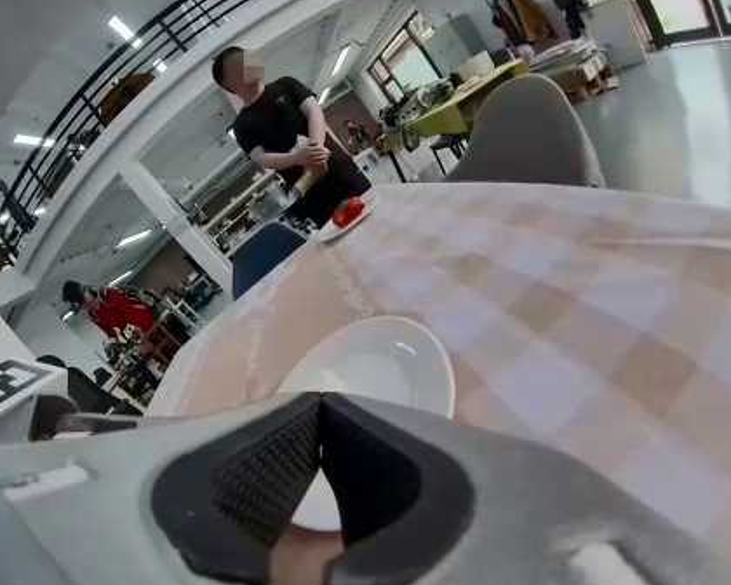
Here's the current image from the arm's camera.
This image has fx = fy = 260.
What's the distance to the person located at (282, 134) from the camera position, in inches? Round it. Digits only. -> 43
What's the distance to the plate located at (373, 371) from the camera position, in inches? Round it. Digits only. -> 8
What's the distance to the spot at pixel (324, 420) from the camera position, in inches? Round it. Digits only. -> 4
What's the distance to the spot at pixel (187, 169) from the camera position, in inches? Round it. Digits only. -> 123
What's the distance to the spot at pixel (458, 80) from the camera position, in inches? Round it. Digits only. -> 52
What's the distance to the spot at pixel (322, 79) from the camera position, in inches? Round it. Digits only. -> 148
